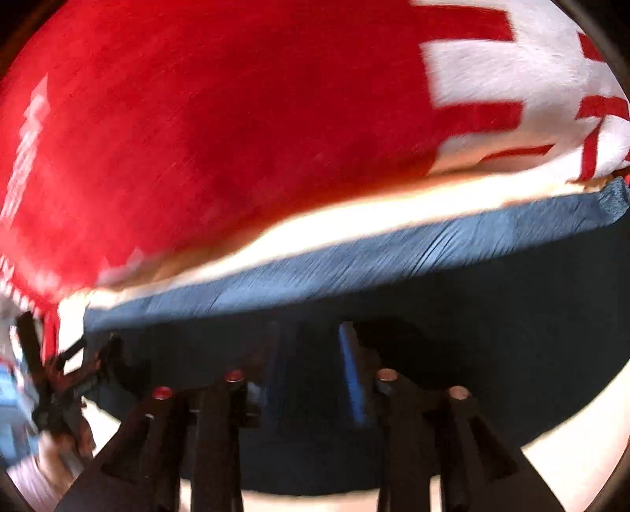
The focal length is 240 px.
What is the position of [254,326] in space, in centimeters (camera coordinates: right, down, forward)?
(-4.3, 4.8, 18.3)

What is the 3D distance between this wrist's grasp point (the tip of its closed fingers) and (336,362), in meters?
0.040

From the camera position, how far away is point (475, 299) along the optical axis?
0.424 ft

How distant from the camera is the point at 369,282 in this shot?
0.520 ft

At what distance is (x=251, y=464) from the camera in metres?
0.146

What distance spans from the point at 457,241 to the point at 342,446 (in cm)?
16.0

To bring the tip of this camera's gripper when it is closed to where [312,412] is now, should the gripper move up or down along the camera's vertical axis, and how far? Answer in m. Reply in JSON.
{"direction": "down", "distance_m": 0.066}

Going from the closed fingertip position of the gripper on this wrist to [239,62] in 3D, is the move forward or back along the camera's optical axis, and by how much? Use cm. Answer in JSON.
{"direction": "back", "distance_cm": 4.1}

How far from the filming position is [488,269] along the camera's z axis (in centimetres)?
13.0

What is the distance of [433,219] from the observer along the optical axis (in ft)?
0.492

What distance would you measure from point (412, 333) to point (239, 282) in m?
0.139

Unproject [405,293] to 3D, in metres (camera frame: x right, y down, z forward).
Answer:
(0.062, 0.018, 0.148)

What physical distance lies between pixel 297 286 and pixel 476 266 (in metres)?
0.128

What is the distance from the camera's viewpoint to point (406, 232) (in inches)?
6.12

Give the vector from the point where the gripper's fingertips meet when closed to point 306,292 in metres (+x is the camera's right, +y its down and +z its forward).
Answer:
(-0.004, -0.018, 0.044)

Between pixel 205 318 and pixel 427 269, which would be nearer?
pixel 427 269

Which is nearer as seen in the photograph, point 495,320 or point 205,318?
point 495,320

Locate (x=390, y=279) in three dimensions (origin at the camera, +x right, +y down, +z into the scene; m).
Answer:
(0.053, 0.009, 0.154)

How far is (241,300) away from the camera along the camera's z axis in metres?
0.192

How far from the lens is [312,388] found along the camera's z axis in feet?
0.501

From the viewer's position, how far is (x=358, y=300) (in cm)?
15.8

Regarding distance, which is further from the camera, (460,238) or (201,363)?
(201,363)

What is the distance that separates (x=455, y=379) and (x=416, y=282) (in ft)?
0.230

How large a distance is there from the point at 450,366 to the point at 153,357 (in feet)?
0.954
